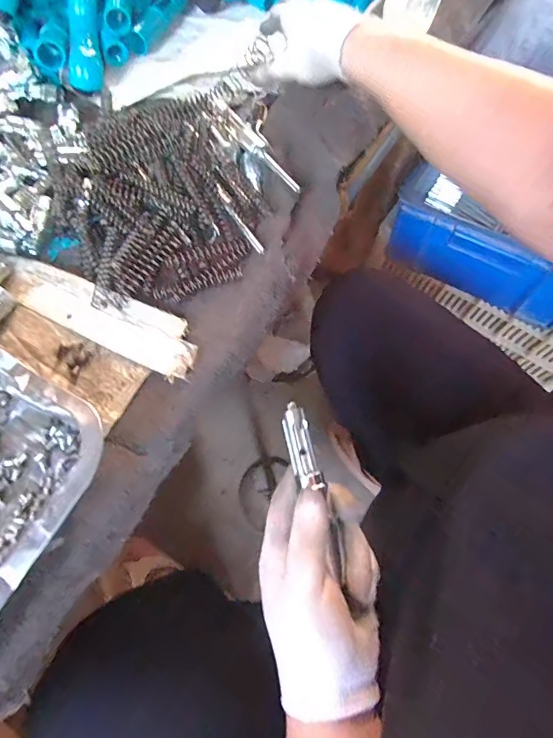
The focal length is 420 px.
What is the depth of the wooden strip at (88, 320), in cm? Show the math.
Opposite edges: (8, 276), (195, 358)
True size ≈ 16.3 cm
Size in the image = √((195 - 8)² + (358 - 276)²) = 204 px
Distance from the camera = focal length · true size / size in the image = 420 · 16.3 / 204 = 33.6 cm
